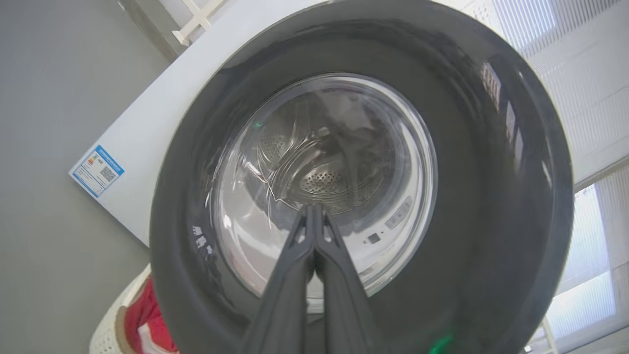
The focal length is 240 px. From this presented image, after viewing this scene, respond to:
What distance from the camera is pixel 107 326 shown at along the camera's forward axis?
0.404m

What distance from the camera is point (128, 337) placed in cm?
40.1

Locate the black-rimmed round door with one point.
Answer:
[471, 196]

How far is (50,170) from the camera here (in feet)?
1.472
